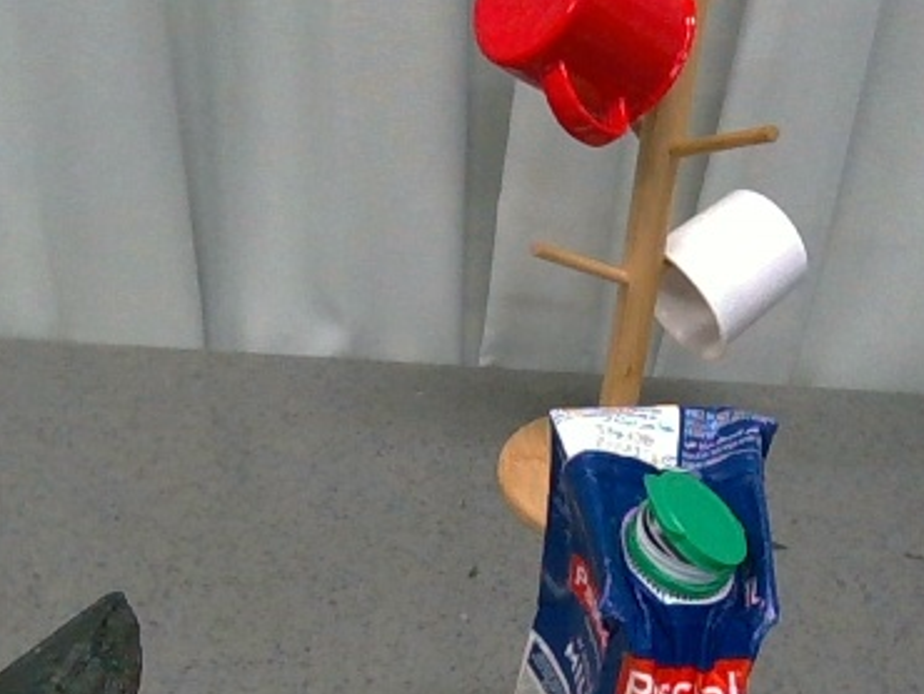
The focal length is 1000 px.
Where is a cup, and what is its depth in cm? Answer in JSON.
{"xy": [737, 258], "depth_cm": 51.4}
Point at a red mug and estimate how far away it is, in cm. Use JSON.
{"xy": [588, 21], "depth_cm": 39.3}
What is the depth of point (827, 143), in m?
0.614
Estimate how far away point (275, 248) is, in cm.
68.0
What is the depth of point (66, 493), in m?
0.571
